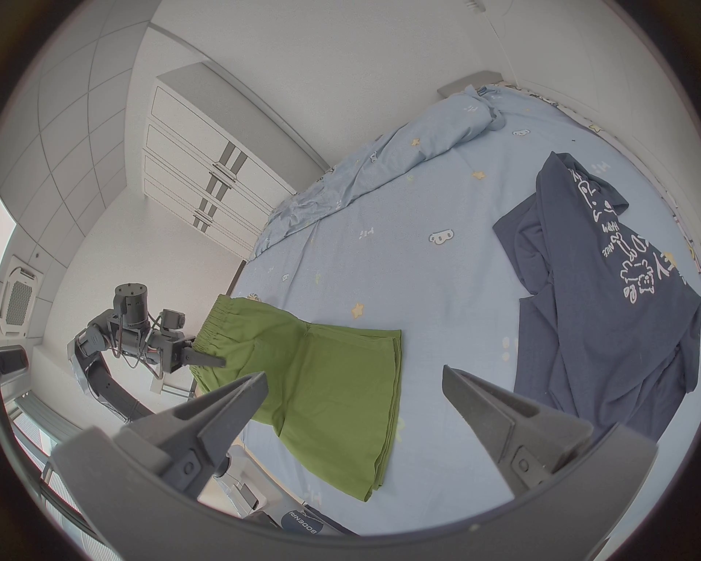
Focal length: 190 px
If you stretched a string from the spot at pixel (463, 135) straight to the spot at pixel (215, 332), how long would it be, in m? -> 0.803
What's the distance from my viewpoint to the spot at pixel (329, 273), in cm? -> 56.3
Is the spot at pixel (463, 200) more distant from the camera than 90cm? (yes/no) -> No.
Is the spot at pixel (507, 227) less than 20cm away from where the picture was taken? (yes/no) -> No.
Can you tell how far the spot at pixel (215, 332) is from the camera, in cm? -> 28.4
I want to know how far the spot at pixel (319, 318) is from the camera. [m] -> 0.484
